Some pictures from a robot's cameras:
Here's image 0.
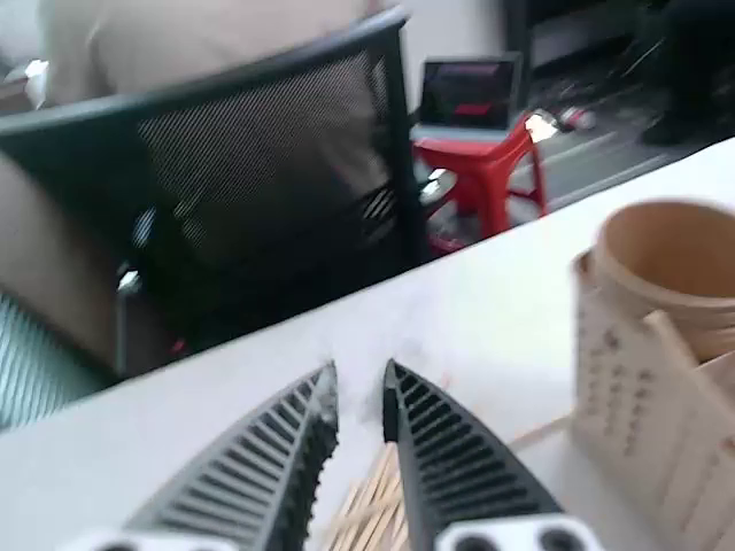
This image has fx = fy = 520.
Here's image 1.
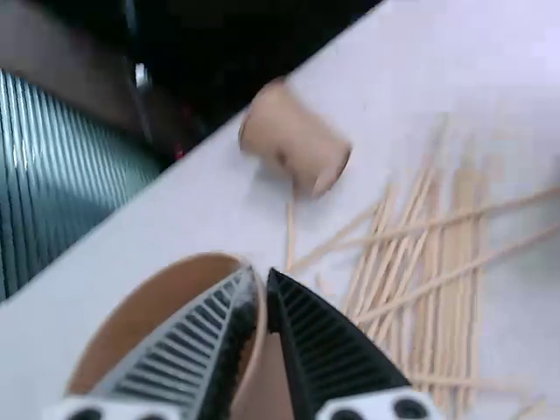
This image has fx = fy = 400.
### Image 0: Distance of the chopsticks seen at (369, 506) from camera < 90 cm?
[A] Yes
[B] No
A

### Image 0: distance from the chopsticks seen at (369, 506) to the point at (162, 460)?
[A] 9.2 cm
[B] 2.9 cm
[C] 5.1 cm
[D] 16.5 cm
D

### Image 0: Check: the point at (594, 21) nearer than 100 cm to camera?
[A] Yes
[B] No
B

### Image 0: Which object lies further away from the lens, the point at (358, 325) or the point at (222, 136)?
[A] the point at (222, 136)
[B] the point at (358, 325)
A

